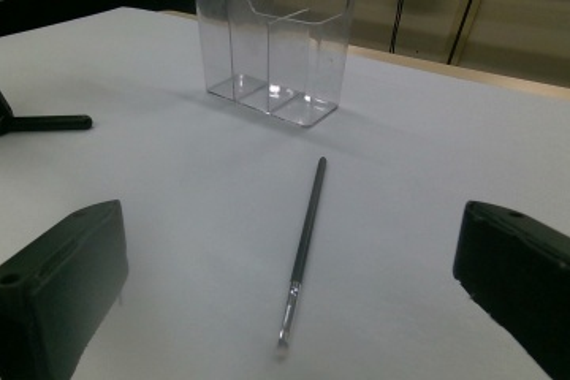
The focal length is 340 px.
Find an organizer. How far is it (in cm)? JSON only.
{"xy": [274, 43], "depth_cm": 26.6}
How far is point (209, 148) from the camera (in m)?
0.27
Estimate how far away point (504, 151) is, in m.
0.26
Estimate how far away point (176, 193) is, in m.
0.23
